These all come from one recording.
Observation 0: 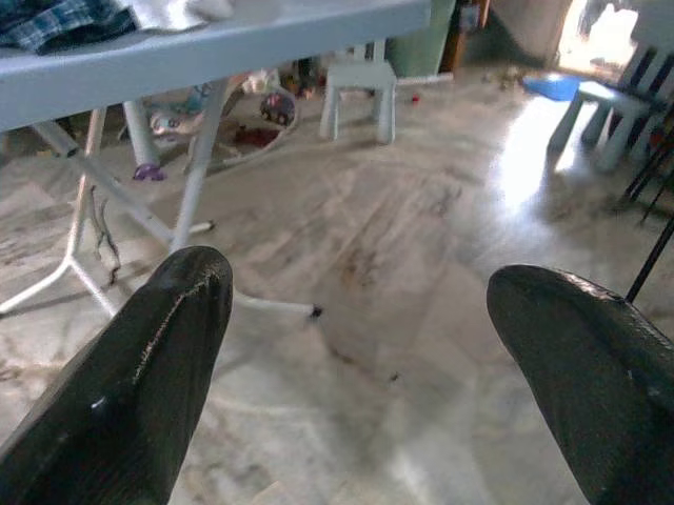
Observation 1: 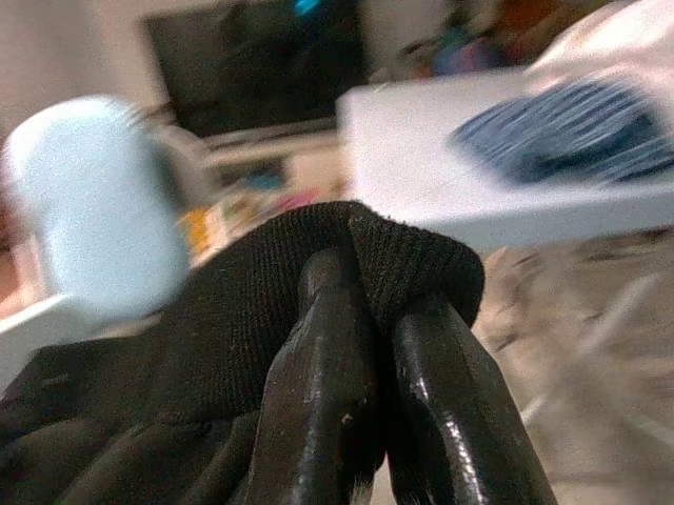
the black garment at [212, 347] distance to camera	110 mm
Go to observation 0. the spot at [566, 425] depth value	76 mm
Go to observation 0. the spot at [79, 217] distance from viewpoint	979 mm
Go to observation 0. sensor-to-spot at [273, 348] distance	1025 mm
